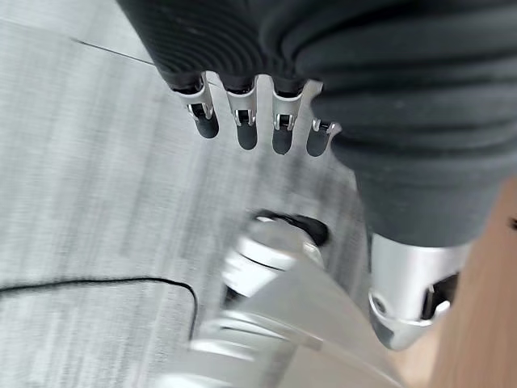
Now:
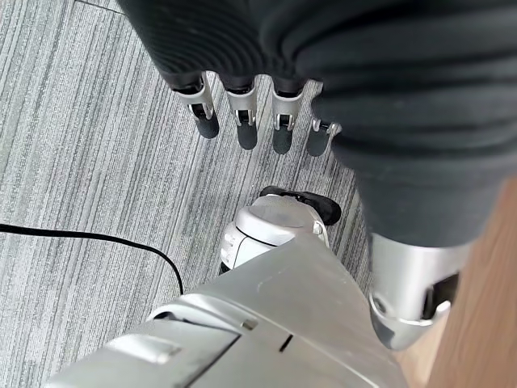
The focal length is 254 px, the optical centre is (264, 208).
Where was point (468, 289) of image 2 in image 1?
hidden
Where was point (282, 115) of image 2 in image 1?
on the gripper
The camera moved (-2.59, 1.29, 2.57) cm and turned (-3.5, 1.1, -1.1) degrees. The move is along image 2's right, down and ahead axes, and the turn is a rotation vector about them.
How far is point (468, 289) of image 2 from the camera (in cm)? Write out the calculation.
Same point in image 1: hidden, so can't triangulate
Depth by eye: about 54.6 cm
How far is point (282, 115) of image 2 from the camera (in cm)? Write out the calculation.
Same point in image 1: it moves with the camera, so can't triangulate
Depth by eye: about 17.0 cm
